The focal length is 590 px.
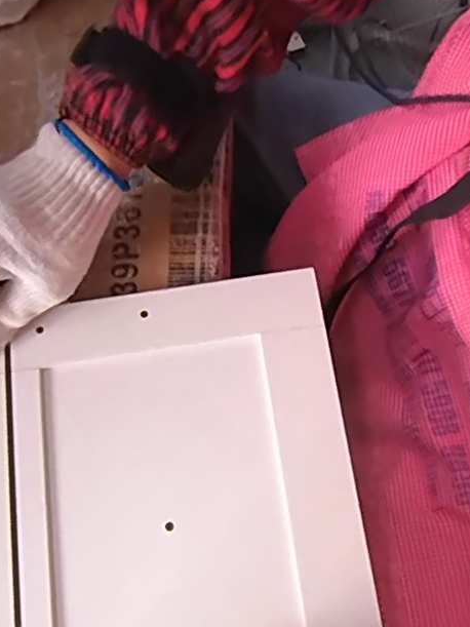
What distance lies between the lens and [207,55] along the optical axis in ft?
1.094

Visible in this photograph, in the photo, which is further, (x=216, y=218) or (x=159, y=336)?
(x=216, y=218)

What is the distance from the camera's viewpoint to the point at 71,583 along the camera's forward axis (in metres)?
0.322

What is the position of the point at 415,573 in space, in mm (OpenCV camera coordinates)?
(125, 180, 384)

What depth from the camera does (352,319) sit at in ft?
1.630

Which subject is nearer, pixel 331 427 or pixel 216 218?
pixel 331 427

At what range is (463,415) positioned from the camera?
40.9cm

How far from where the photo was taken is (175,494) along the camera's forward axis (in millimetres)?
340

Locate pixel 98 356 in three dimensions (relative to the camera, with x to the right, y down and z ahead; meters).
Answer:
(-0.084, 0.028, 0.371)

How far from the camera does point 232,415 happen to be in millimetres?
354

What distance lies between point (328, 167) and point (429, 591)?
334mm

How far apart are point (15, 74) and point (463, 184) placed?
0.337 metres

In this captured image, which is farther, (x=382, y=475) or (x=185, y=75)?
(x=382, y=475)

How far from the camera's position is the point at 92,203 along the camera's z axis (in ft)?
1.101

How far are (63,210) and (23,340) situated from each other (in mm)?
93

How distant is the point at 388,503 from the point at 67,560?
22.5 cm

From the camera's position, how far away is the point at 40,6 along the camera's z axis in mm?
486

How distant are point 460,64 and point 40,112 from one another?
0.309 metres

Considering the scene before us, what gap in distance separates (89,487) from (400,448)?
0.232m

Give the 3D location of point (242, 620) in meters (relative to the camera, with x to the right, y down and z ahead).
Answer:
(0.004, 0.171, 0.313)

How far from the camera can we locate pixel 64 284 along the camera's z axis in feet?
1.124

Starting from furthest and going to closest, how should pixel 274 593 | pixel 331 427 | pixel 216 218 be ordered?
pixel 216 218, pixel 331 427, pixel 274 593

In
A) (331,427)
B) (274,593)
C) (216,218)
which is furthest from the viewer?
(216,218)
